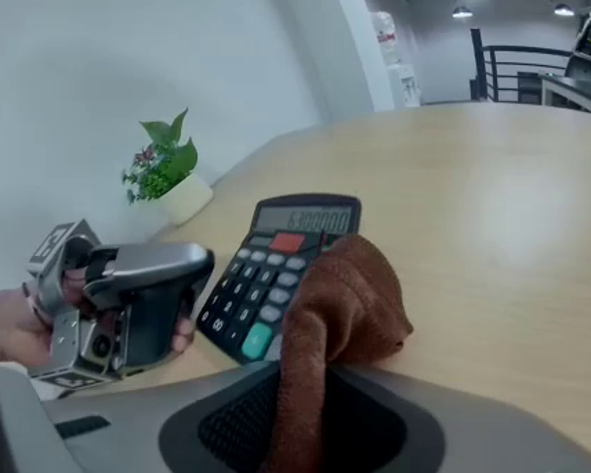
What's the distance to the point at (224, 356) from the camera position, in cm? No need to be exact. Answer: 15 centimeters.
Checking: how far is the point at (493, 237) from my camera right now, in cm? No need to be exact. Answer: 13 centimeters.
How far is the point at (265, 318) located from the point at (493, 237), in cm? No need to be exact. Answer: 19 centimeters.
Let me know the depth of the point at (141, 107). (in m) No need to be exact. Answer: 0.44 meters.
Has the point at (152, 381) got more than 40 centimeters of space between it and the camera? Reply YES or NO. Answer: NO.
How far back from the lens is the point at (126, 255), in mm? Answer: 141 millimeters.
